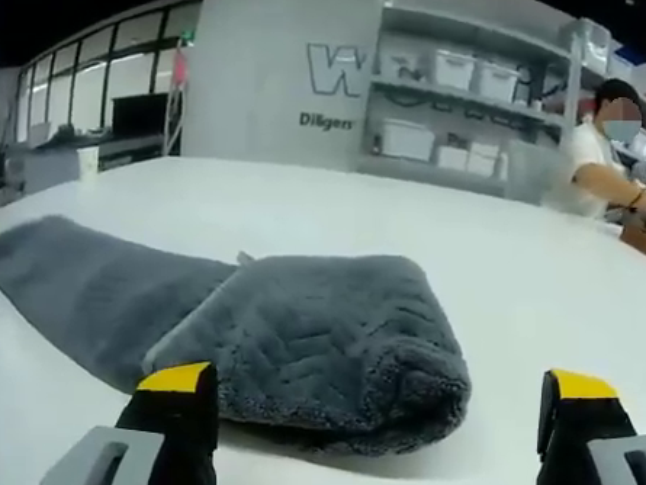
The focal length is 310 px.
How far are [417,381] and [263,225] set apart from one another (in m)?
0.37

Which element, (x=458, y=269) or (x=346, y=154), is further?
(x=346, y=154)

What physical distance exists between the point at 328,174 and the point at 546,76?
2629mm

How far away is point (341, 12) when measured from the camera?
7.057 ft

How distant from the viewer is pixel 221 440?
0.14 meters

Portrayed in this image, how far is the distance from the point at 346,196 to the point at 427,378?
579 millimetres

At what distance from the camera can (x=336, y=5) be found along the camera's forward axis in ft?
6.97

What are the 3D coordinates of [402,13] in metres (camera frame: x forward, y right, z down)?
(1.650, 0.488, -1.590)

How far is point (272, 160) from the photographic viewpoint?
2.70m

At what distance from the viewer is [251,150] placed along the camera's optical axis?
8.719ft

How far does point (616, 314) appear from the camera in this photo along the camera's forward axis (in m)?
0.25

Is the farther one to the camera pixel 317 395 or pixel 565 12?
pixel 565 12

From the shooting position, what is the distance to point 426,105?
7.663ft

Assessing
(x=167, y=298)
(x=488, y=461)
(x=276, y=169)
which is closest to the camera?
(x=488, y=461)

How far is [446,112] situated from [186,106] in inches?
92.58

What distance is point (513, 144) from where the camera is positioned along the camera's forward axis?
126.3 cm

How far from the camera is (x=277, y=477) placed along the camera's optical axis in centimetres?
12.0

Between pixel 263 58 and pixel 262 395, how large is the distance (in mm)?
2823

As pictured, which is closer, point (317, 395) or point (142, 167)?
point (317, 395)

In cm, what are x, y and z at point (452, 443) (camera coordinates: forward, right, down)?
(13.8, 6.9, 11.7)

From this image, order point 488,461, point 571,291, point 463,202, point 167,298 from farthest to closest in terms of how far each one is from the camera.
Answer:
point 463,202, point 571,291, point 167,298, point 488,461

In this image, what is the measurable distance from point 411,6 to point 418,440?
2.25 meters

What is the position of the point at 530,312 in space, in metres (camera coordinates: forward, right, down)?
(0.268, 0.218, 0.078)
